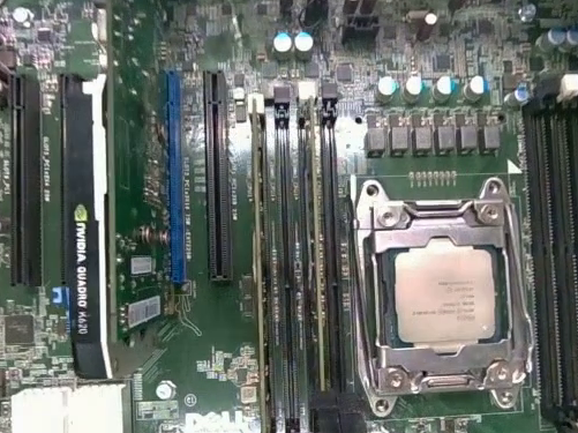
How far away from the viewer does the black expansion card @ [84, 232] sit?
5.2 in

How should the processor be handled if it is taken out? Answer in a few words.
Hold it by its edges.

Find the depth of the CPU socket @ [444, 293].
7.6 in

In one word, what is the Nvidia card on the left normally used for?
Graphics

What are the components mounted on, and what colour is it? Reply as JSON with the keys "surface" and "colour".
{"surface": "circuit board", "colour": "green"}

